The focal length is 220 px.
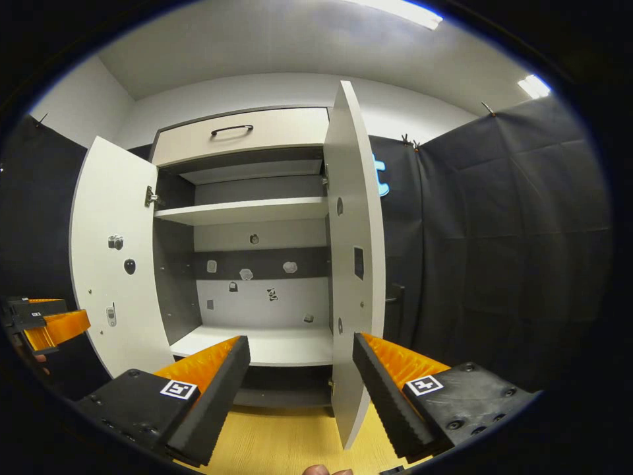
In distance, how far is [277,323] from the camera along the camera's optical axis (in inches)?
28.17

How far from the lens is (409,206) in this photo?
1.022m

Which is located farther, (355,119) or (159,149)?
(159,149)

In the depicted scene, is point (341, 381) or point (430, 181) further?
point (430, 181)

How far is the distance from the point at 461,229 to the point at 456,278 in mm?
259

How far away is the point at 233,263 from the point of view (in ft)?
2.325

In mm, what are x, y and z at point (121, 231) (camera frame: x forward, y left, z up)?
(301, 404, 19)

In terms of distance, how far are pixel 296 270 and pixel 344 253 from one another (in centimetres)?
42.6

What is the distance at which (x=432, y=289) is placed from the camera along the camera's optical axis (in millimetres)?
956

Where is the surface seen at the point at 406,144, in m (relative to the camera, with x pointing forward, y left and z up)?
(1.073, -0.549, 0.625)

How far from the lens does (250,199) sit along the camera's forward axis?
0.716 metres

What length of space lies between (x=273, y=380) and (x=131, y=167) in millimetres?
833

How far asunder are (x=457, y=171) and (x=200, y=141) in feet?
3.546

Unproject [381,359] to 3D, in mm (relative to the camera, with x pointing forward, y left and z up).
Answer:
(99, -39, -79)

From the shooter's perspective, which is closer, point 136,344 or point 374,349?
point 374,349

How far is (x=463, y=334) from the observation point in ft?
2.389

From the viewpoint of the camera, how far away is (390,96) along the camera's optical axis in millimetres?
1171

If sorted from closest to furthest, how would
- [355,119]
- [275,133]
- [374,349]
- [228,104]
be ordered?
[374,349], [355,119], [275,133], [228,104]

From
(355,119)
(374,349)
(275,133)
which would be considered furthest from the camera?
(275,133)

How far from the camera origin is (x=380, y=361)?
3.78 inches

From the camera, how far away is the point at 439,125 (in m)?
1.203

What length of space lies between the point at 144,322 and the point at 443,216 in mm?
1249

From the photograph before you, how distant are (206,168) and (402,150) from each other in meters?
1.038
